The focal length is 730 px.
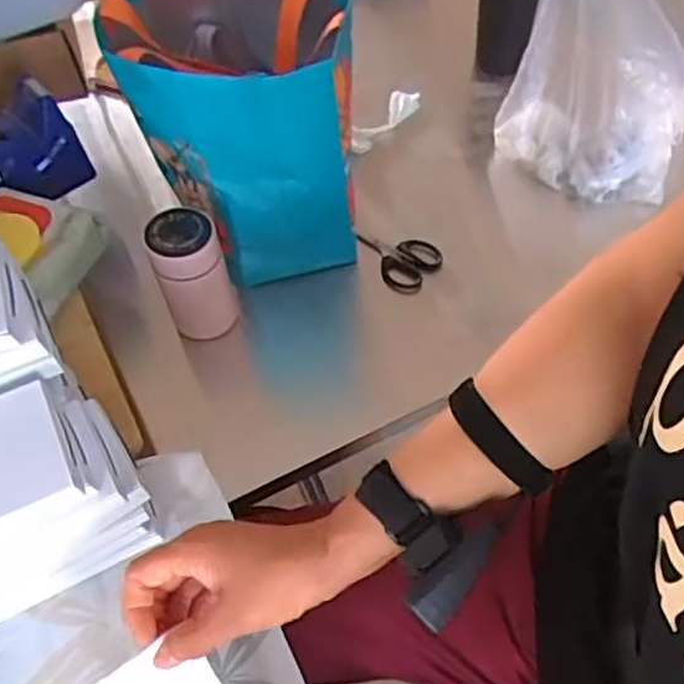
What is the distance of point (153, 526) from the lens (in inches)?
22.94

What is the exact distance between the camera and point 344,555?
1.379 ft

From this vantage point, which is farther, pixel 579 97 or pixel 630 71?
pixel 579 97

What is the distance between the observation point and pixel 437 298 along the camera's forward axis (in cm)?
81.6

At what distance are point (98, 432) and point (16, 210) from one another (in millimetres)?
310

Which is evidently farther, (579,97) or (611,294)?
(579,97)

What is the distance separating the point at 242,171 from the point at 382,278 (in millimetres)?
203

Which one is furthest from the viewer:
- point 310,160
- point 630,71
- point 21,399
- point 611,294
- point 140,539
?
point 630,71

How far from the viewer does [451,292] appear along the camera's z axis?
81.7 centimetres

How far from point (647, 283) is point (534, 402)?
0.290ft

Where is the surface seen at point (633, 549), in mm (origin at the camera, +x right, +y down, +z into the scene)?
(132, 93, 312)

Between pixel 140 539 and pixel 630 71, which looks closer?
pixel 140 539

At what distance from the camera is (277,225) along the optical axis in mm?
751

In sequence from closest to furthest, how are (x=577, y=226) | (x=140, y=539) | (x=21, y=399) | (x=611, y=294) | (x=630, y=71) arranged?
(x=611, y=294), (x=21, y=399), (x=140, y=539), (x=630, y=71), (x=577, y=226)

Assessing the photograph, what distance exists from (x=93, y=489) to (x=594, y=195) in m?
0.652

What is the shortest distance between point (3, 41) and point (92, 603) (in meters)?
0.636

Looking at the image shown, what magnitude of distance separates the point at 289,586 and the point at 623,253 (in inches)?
10.41

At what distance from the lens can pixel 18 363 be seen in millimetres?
512

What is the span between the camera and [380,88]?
108.1 cm

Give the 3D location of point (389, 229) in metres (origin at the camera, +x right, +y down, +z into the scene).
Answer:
(0.056, -0.126, 0.839)

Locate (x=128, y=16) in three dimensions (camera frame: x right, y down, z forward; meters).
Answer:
(-0.185, -0.285, 0.695)

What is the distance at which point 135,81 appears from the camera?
65.4 centimetres

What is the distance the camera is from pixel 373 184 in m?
0.868
